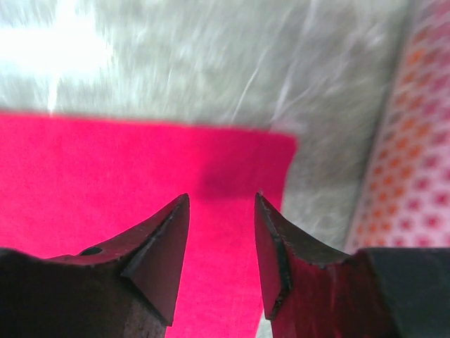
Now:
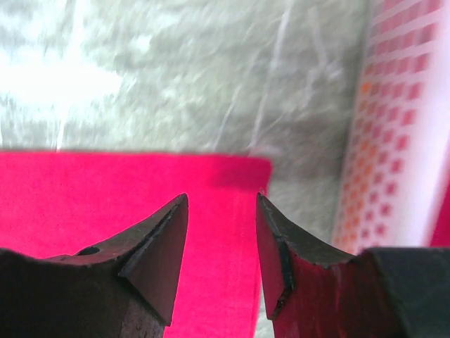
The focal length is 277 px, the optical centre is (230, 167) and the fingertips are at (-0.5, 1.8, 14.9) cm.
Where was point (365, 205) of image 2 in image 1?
[408, 193]
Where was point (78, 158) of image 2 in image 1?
[73, 124]
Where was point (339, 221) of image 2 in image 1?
[365, 209]
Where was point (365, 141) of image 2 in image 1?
[409, 120]
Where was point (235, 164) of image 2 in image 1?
[255, 141]
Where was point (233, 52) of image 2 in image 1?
[262, 6]
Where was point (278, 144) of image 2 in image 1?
[304, 119]
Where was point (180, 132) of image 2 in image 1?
[194, 98]
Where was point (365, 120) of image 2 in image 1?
[410, 95]
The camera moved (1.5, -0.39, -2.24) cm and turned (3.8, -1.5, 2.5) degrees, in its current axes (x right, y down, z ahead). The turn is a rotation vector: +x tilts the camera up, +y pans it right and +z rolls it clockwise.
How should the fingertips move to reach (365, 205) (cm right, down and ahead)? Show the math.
Match in image 1: (408, 193)
Lens distortion: small
With the camera's turn undone = (408, 193) rotated by (-3.8, 1.5, -2.5) degrees = (421, 204)
Disparity in x = 421 - 365 = 56 px
Pixels from centre = 421 - 230 = 191 px
Depth = (focal length * move right - pixels from centre * move ahead) / disparity = (277 * 1.5 - 191 * (-2.24)) / 56 = (415.5 - (-427.84)) / 56 = 843.34 / 56 = 15.1 cm
Right of the camera = (x - centre x) * depth / focal length = (365 - 230) * 15.1 / 277 = 7.4 cm
Down from the camera = (y - centre y) * depth / focal length = (205 - 167) * 15.1 / 277 = 2.1 cm
Offset = (right, down, depth) - fingertips = (7.4, 2.1, 15.1) - (-0.5, 1.8, 14.9) = (7.9, 0.3, 0.2) cm
Between the fingers? no
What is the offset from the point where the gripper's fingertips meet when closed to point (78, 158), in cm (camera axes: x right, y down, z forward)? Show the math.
Match in image 1: (73, 124)
Lens distortion: small
With the camera's turn undone = (73, 124) rotated by (-3.8, 1.5, -2.5) degrees = (82, 150)
Disparity in y = 150 - 158 = -8 px, too small to triangulate
Depth: about 17.1 cm
Right of the camera = (x - centre x) * depth / focal length = (78 - 230) * 17.1 / 277 = -9.4 cm
Down from the camera = (y - centre y) * depth / focal length = (158 - 167) * 17.1 / 277 = -0.6 cm
Offset = (right, down, depth) - fingertips = (-9.4, -0.6, 17.1) - (-0.5, 1.8, 14.9) = (-8.9, -2.4, 2.2) cm
Between the fingers? no
